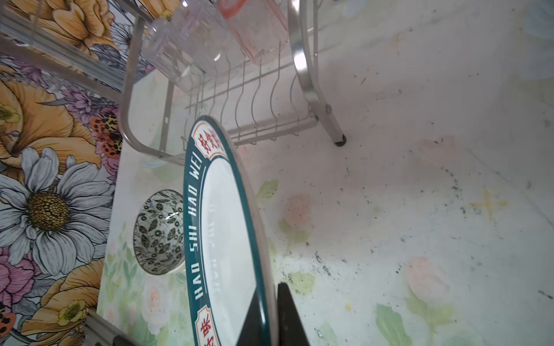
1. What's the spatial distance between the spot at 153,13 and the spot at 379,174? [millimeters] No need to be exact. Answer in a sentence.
From the spot at 153,13 to the spot at 379,174 it is 646 mm.
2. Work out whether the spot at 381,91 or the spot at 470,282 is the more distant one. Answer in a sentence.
Of the spot at 381,91 and the spot at 470,282, the one sitting further away is the spot at 381,91.
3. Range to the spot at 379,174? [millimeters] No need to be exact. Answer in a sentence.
The spot at 379,174 sits 240 mm from the camera.
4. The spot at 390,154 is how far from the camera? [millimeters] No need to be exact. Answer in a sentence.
The distance from the camera to the spot at 390,154 is 237 mm.
